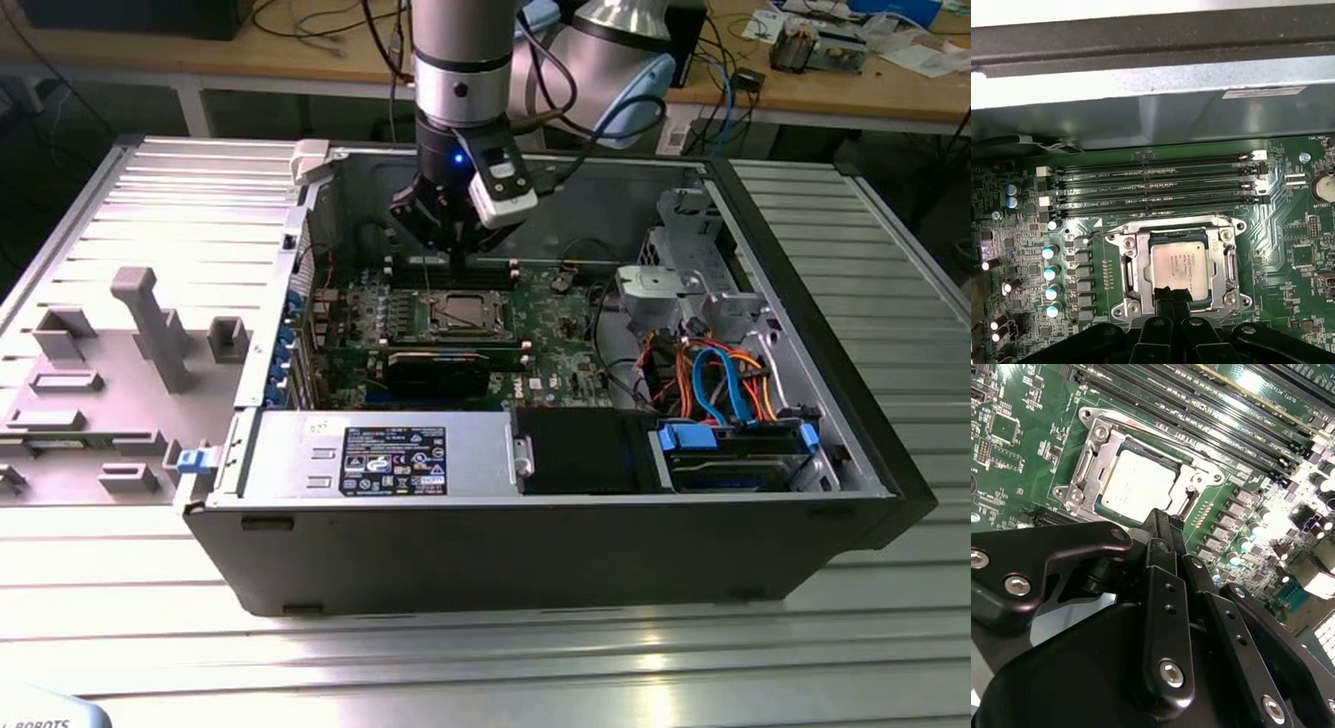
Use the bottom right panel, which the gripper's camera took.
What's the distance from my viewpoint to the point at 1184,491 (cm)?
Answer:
20.1 cm.
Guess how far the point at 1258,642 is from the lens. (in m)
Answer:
0.105 m.
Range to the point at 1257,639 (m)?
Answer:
0.105 m.
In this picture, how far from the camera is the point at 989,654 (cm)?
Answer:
6.2 cm.
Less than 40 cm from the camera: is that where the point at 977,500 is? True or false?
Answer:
True.
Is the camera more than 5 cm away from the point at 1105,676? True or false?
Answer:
True.
